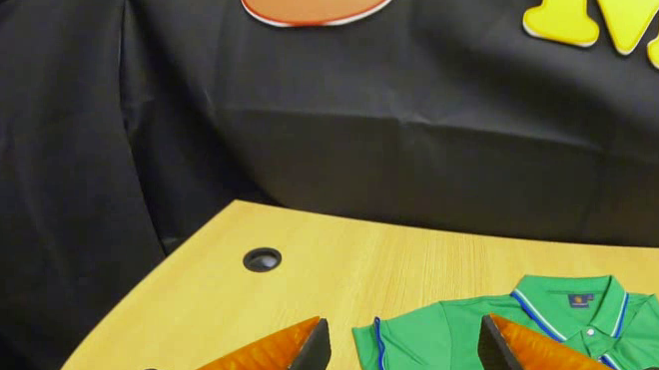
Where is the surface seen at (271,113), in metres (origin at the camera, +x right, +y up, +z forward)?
(-0.094, 0.124, 0.478)

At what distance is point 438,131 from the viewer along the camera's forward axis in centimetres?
40.4

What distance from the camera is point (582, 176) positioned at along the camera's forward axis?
1.142 ft

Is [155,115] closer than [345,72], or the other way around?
[345,72]

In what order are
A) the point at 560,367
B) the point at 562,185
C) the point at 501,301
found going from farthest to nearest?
the point at 562,185 → the point at 501,301 → the point at 560,367

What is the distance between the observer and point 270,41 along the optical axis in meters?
0.445

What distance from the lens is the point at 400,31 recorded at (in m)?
0.380

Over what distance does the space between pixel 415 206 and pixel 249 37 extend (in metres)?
0.404

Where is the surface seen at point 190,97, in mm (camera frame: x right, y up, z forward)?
(-258, 175, 518)

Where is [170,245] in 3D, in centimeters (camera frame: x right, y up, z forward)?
(-38.2, -15.0, 67.3)

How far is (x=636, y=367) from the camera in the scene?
0.152 m

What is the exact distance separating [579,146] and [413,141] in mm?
238

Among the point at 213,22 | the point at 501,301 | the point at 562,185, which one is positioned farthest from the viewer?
the point at 213,22

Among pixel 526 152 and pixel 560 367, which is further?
pixel 526 152

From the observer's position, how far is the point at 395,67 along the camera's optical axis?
0.398 meters

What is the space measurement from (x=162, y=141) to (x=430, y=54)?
1.702 ft

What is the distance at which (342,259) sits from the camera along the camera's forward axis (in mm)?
398

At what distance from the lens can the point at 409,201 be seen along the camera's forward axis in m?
0.459

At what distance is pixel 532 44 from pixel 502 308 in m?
0.381

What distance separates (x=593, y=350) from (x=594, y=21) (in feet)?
1.567

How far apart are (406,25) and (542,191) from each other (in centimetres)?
33.1

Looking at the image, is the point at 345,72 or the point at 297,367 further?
the point at 345,72

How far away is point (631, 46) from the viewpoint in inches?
9.89
